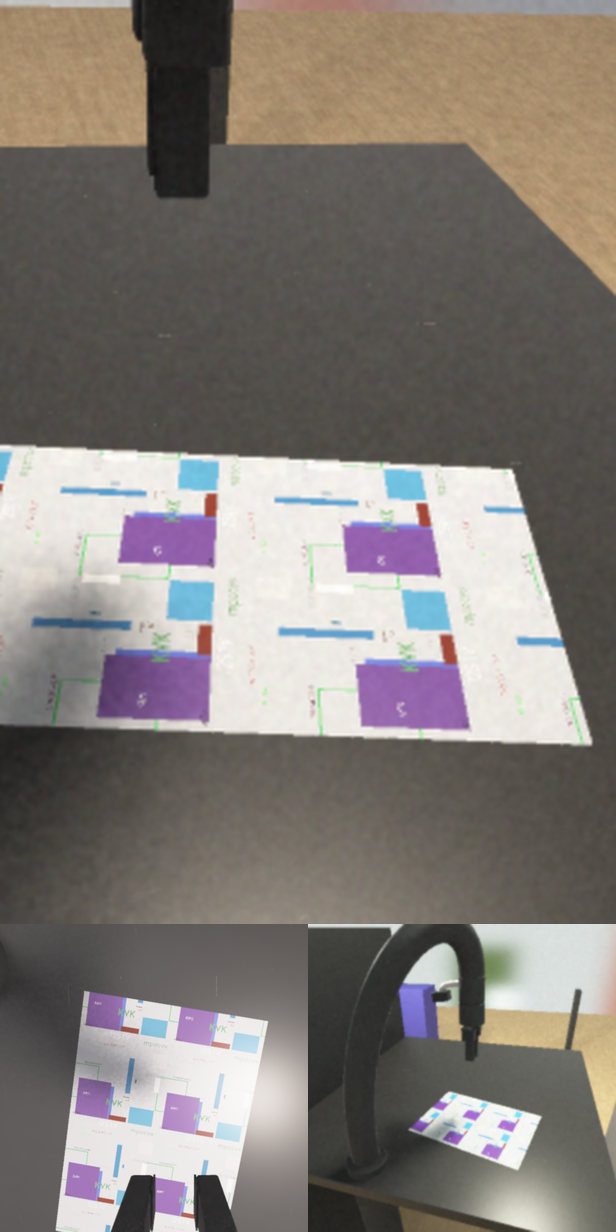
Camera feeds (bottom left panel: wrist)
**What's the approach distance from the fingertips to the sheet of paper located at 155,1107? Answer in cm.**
17.6 cm

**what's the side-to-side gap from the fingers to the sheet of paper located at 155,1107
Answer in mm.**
23 mm to the left

